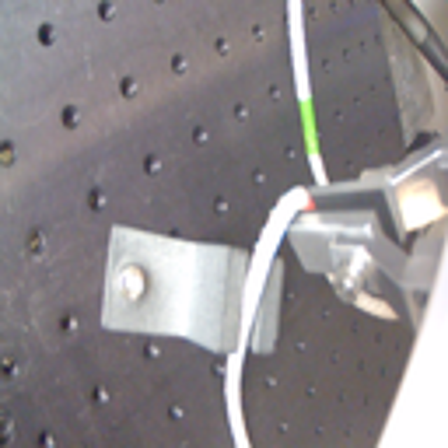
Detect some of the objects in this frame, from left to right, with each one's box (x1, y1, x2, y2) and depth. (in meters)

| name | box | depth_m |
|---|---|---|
| metal bracket | [102, 228, 284, 354] | 0.138 |
| silver bolt | [116, 266, 147, 301] | 0.126 |

